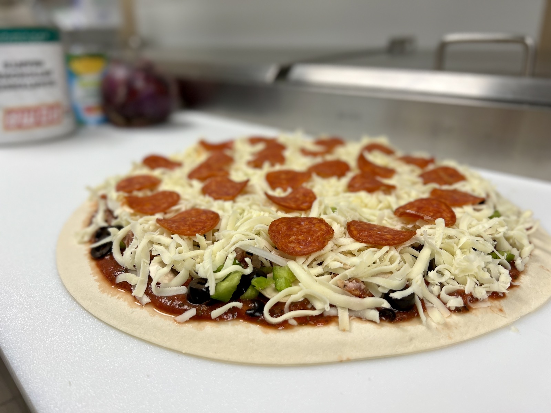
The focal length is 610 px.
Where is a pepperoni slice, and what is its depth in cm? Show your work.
Location: (377, 233)
Opposite edges: (346, 228), (410, 238)
Size in pixels = √((410 − 346)² + (238 − 228)²) = 65 px
True size ≈ 4.0 cm
Distance from the camera = focal length × true size ÷ size in pixels = 610 × 4.0 ÷ 65 = 37.5 cm
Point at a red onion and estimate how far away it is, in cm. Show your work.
Location: (136, 95)
Opposite edges: (101, 83), (173, 107)
Size in pixels = √((173 − 101)² + (107 − 83)²) = 76 px
True size ≈ 9.3 cm
Distance from the camera = focal length × true size ÷ size in pixels = 610 × 9.3 ÷ 76 = 74.6 cm
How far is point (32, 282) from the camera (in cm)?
37.6
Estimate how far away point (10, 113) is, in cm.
63.6
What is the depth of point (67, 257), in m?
0.399
